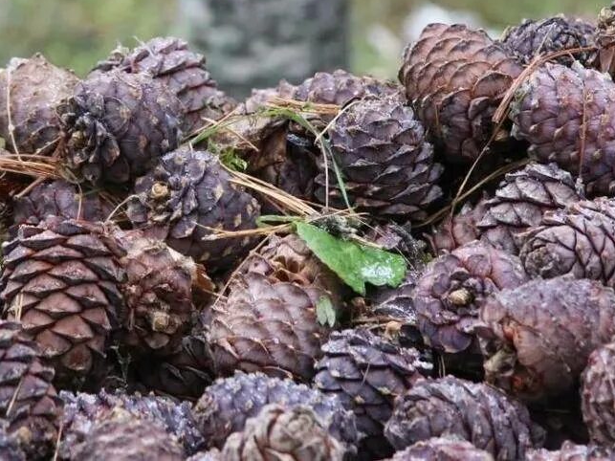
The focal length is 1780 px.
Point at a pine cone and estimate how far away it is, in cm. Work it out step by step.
Position in the image: (66, 294)
Endpoints: (51, 219), (83, 380)
Apparent span = √((83 − 51)² + (380 − 219)²) = 164 px
Real span ≈ 6.7 cm
Depth = focal length × real span / apparent span = 1780 × 6.7 / 164 = 72.7 cm
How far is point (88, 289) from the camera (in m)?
0.723
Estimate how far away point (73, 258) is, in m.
0.728
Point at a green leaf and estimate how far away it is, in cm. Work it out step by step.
Position in the image: (353, 258)
Endpoints: (295, 229), (402, 281)
Apparent span = √((402 − 295)² + (281 − 229)²) = 119 px
Real span ≈ 5.1 cm
Depth = focal length × real span / apparent span = 1780 × 5.1 / 119 = 76.3 cm
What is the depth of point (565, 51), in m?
0.818
